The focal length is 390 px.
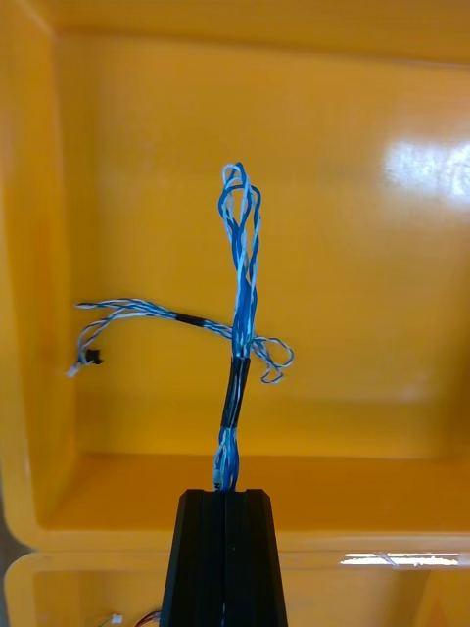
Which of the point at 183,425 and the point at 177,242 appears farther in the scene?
the point at 183,425

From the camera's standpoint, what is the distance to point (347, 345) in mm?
273

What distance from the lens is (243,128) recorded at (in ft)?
0.757

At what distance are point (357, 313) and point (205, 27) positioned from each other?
0.636 ft

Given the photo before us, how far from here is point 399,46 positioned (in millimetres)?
211

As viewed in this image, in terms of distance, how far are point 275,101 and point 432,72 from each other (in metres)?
0.095

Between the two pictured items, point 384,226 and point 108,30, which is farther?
point 384,226

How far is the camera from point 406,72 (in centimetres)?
22.7

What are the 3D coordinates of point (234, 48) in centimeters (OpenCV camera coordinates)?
(0.4, -15.1, 21.8)

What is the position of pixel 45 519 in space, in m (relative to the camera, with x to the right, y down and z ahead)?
(-0.108, 0.123, 0.228)

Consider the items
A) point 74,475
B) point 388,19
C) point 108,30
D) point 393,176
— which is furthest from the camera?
point 74,475

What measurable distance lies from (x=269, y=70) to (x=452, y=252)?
16.7cm

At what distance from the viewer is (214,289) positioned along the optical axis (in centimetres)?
25.6

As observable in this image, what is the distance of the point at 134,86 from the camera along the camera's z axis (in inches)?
8.71

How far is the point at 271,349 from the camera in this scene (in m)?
0.269

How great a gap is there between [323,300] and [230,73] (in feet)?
0.493

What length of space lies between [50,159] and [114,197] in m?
0.040

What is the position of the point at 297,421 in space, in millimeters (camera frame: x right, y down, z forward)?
(52, 81, 287)

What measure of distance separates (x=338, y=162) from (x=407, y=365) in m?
0.152

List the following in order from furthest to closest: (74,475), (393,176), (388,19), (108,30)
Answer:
(74,475), (393,176), (108,30), (388,19)

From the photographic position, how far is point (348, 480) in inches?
10.91

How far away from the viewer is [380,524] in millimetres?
242

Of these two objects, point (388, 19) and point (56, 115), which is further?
point (56, 115)
